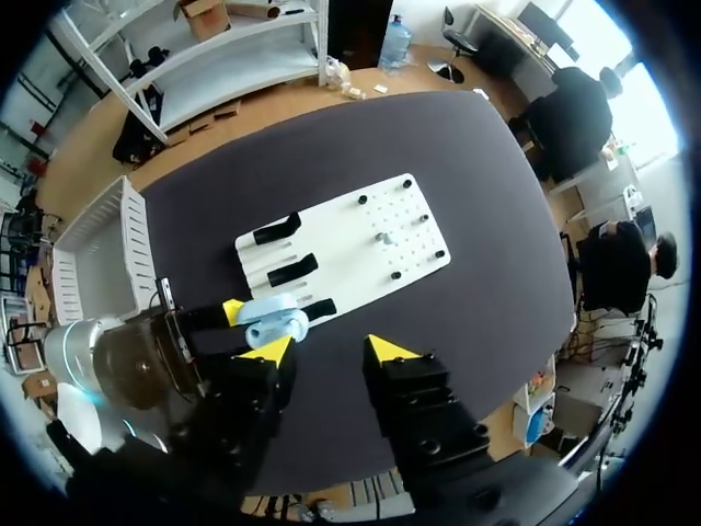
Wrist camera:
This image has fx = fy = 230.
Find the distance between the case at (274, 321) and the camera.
17 cm
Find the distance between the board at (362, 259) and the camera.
33 cm
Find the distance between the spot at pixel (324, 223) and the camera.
33 cm
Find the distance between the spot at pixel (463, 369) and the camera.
32 cm
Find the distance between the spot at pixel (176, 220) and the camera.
33 cm
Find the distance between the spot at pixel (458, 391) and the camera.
31 cm
